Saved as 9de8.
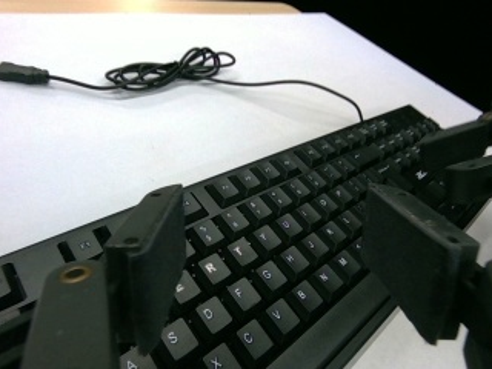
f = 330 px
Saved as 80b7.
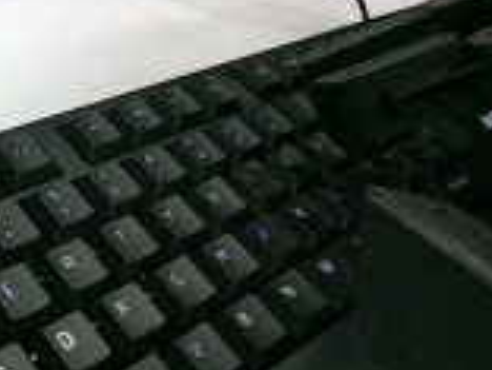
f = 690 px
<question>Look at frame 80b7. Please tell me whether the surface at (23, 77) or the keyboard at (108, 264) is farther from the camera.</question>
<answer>surface at (23, 77)</answer>
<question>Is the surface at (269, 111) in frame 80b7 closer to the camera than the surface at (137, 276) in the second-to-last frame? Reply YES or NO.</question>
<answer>NO</answer>
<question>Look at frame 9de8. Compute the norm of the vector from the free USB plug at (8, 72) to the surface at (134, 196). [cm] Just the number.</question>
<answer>14.6</answer>
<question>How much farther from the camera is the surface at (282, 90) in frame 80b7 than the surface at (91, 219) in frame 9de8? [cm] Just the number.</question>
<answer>8.9</answer>
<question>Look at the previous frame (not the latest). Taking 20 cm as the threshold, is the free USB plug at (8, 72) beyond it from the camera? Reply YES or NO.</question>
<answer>YES</answer>
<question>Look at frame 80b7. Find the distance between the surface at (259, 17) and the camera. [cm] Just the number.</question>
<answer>36.5</answer>
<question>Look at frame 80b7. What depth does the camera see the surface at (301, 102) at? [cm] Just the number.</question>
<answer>27.3</answer>
